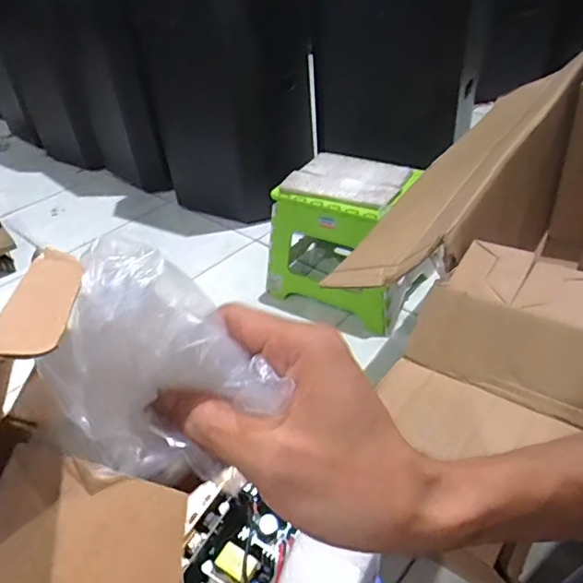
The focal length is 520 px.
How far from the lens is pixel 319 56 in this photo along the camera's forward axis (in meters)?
1.164

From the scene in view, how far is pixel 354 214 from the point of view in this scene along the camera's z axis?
97.2 centimetres

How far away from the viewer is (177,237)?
4.854 feet

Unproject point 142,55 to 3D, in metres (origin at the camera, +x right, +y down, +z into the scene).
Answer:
(-0.390, -0.617, 1.355)

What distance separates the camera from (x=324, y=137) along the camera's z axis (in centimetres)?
124.6

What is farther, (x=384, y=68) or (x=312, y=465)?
(x=384, y=68)

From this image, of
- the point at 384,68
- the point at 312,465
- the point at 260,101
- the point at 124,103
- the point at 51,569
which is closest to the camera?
the point at 51,569

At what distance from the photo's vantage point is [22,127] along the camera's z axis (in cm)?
197.7

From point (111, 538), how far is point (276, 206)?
3.056 ft

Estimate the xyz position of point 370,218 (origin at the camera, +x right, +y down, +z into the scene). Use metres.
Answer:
(0.144, -0.134, 0.947)

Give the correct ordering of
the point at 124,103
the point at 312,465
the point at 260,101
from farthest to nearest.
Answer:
1. the point at 124,103
2. the point at 260,101
3. the point at 312,465

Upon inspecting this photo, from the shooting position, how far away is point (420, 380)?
1.776ft

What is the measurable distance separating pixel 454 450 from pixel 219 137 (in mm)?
1094

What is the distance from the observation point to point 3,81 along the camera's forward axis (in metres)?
1.892

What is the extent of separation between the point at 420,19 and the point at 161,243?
0.868m

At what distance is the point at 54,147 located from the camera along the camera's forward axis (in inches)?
73.28

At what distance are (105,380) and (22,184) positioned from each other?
184.7cm

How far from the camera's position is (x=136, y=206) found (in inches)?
64.80

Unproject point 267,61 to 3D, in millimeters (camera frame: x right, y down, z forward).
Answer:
(-59, -558, 1254)

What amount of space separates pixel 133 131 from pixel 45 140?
0.513 m

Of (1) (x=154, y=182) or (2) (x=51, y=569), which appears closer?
(2) (x=51, y=569)

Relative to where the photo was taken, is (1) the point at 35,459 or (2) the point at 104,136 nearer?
(1) the point at 35,459

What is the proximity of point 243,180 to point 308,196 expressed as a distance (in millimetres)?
432
